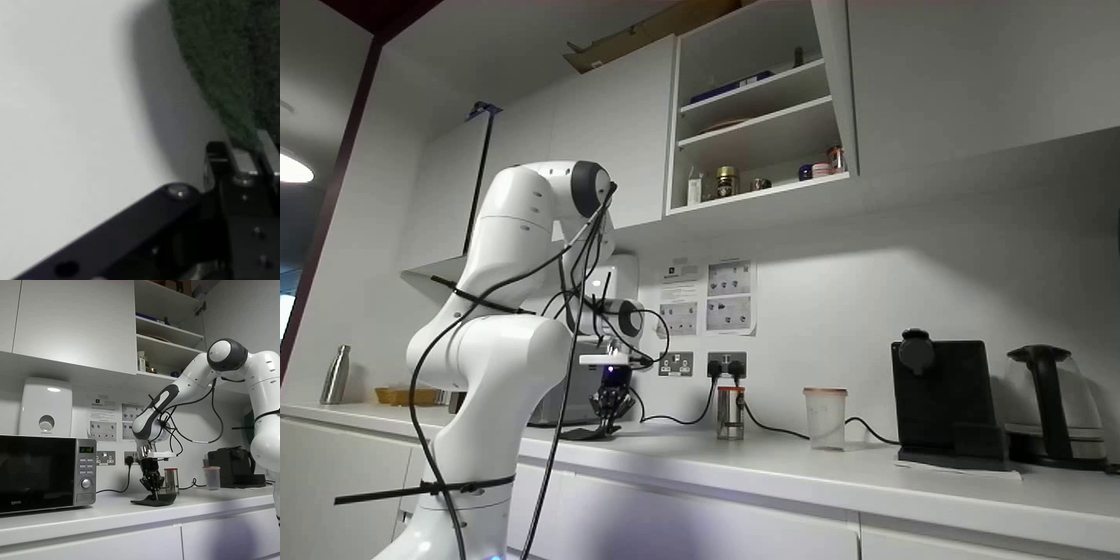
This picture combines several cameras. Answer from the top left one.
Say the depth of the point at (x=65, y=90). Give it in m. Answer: 0.170 m.
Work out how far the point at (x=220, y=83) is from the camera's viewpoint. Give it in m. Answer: 0.161 m.
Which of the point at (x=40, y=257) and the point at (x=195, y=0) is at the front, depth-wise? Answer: The point at (x=195, y=0).
